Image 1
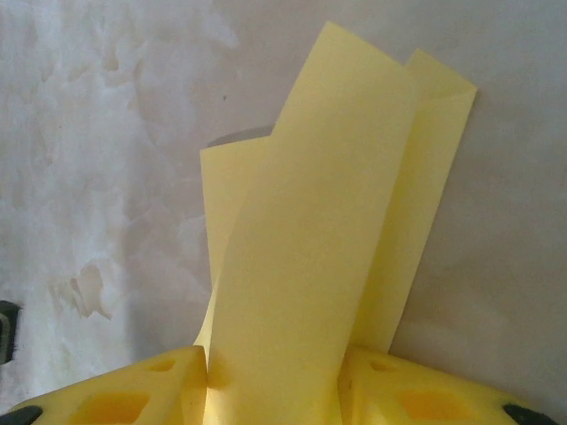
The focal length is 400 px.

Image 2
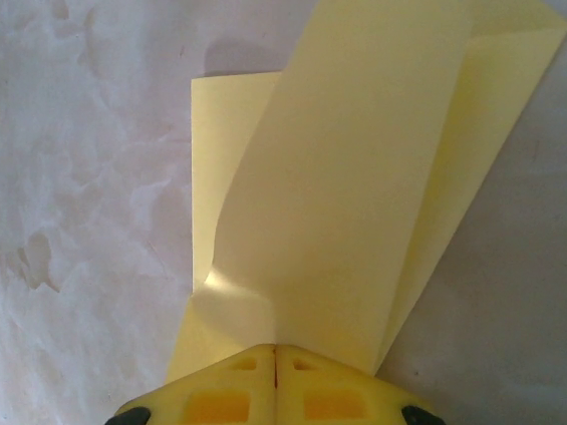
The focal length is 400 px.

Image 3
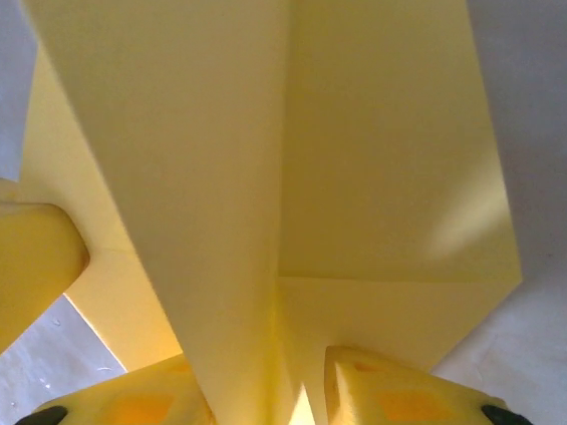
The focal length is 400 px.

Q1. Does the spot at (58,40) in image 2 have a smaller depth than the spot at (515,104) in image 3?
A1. No.

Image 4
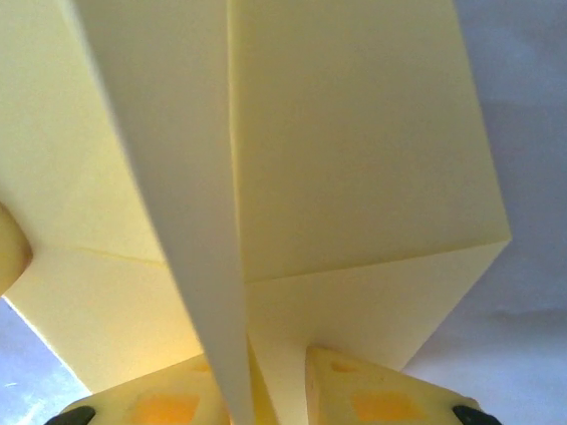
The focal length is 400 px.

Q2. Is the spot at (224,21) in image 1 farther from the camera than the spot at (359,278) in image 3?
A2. Yes.

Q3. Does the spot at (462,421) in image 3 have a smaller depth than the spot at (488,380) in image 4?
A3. Yes.

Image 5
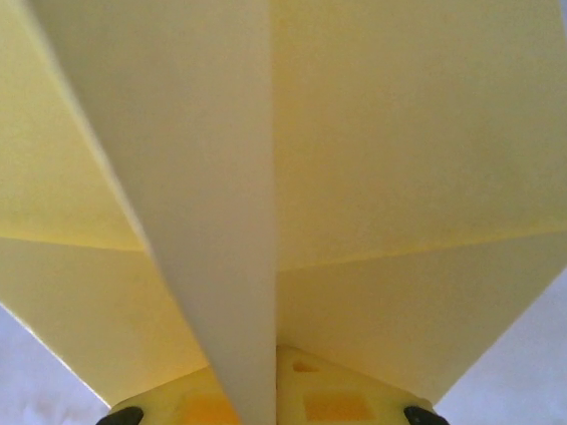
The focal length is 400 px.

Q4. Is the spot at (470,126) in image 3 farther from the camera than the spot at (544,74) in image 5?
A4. No.

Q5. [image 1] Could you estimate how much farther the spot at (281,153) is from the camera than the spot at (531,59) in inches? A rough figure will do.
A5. 1 in.

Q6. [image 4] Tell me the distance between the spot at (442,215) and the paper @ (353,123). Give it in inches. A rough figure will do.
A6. 1 in.

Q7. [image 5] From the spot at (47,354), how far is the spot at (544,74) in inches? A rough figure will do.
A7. 9 in.

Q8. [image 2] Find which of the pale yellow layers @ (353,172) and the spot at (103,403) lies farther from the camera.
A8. The spot at (103,403).

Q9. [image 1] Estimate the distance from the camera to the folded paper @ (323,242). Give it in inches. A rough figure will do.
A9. 3 in.

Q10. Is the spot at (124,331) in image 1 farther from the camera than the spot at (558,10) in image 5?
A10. Yes.

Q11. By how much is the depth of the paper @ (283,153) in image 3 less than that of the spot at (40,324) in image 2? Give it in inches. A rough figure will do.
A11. 4 in.

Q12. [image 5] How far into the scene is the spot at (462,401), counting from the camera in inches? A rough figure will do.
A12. 6 in.

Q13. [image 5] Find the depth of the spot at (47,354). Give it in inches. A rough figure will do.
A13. 7 in.

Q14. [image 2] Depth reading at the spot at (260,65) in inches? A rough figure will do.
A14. 4 in.

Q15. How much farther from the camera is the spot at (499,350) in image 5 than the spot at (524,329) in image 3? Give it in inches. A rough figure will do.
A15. 3 in.

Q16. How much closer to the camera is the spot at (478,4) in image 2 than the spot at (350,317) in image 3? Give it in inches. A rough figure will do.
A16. 1 in.

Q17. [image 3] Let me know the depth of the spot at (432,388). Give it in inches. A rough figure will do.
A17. 3 in.

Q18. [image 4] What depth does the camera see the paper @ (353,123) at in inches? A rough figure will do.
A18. 3 in.

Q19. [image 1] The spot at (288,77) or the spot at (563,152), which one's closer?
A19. The spot at (563,152).

